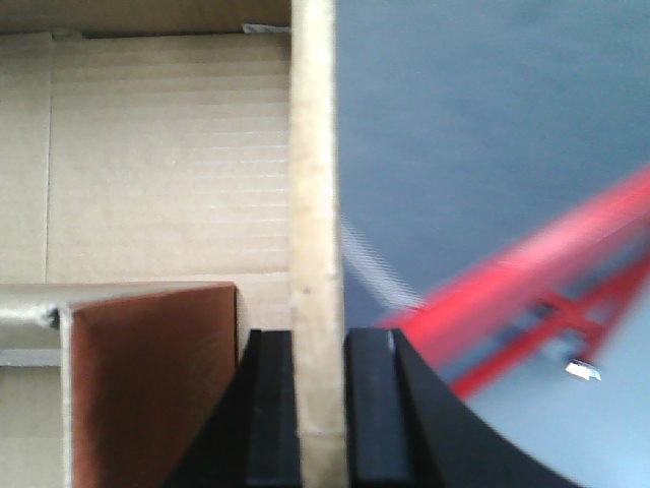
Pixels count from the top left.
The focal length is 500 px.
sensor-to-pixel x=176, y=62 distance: 11.0 in.
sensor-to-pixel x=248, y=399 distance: 3.5 in.
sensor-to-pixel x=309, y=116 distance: 3.7 in.
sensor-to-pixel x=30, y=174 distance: 11.1 in.
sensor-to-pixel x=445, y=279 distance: 20.5 in.
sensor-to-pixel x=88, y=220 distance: 10.9 in.
